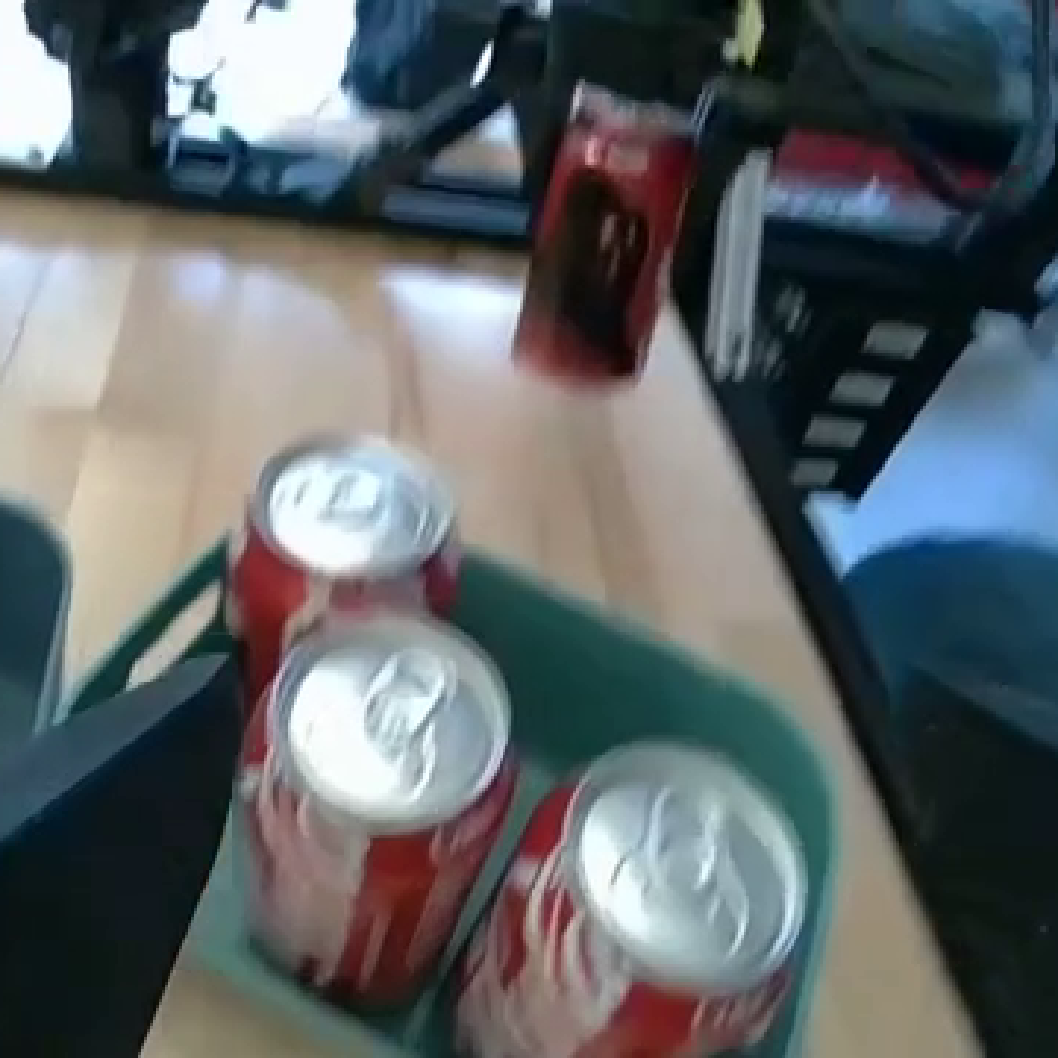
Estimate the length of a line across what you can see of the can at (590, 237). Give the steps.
True span ≈ 5.7 cm
Edges: (537, 224), (668, 257)
Span in the image = sqrt((668 - 537)^2 + (257 - 224)^2) = 135 px
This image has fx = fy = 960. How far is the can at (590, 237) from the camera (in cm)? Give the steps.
Depth = focal length * true span / span in the image = 960 * 5.7 / 135 = 40.5 cm
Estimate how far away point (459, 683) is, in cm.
22.3
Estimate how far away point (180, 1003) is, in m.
0.280
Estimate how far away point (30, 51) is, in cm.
65.8
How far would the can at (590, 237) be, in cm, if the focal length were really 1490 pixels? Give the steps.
Depth = focal length * true span / span in the image = 1490 * 5.7 / 135 = 62.9 cm
